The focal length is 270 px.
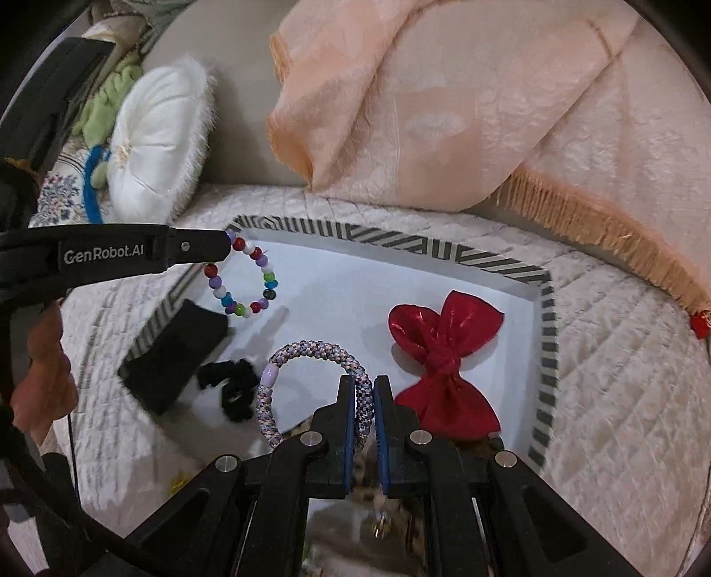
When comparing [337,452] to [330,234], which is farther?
[330,234]

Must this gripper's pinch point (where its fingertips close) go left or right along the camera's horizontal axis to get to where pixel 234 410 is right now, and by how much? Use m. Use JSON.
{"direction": "left", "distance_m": 0.090}

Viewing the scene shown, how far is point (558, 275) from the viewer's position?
219 mm

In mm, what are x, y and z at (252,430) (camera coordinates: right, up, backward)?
(-76, -84, -176)

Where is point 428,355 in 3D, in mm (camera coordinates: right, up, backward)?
(45, -26, -169)

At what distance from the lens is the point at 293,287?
9.78 inches

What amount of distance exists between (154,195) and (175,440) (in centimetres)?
39.9

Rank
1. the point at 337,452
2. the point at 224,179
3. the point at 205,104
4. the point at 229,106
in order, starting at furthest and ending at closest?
the point at 224,179, the point at 229,106, the point at 205,104, the point at 337,452

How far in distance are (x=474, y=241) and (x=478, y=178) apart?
6.7 centimetres

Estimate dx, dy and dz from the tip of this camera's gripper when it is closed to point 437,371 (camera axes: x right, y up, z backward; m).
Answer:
(0.048, 0.002, -0.032)

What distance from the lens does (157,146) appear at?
0.959 feet

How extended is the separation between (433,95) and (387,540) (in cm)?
36.6

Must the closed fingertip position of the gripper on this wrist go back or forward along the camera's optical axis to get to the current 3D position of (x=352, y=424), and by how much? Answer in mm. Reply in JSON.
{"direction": "back", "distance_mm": 43}

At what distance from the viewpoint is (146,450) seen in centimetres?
16.8

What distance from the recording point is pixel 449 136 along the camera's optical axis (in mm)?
217

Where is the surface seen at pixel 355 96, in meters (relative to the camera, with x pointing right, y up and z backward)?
(-0.003, 0.237, -0.227)

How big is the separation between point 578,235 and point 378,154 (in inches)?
9.56

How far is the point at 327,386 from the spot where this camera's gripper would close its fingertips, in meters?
0.07

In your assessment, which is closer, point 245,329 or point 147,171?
point 245,329

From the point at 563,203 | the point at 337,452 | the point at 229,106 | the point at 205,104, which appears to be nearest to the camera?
the point at 337,452

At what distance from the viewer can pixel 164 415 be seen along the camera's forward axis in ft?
0.61

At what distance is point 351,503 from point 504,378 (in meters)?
0.13

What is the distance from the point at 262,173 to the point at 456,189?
0.36 metres

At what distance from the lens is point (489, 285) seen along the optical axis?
21.6cm

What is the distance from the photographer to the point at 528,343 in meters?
0.18

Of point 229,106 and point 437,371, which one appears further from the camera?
point 229,106

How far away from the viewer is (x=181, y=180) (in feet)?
1.10
